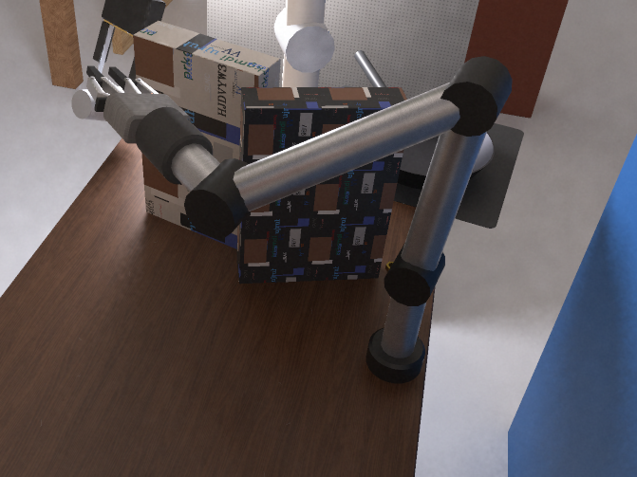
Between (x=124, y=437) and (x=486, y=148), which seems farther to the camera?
(x=486, y=148)

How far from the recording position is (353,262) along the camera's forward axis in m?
1.056

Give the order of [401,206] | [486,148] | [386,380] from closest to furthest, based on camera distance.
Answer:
1. [386,380]
2. [401,206]
3. [486,148]

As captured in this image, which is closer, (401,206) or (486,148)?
(401,206)

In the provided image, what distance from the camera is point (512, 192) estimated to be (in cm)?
277.2

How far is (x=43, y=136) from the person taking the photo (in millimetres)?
2781

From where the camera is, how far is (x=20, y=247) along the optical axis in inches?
90.65

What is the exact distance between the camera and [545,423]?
158.3 centimetres

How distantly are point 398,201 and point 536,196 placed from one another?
5.514 feet

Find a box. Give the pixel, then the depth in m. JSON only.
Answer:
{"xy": [325, 212], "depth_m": 0.988}

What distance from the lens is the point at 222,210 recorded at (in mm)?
689

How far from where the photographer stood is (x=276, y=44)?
67.41 inches

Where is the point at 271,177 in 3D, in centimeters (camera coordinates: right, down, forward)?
(-4.4, -5.7, 69.6)

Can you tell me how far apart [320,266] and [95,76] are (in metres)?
0.401

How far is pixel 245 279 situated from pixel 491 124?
1.563ft

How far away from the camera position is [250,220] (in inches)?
38.45

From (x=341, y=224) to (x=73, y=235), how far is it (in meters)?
0.407

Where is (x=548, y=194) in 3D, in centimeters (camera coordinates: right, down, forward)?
(85.8, -16.3, 278.4)
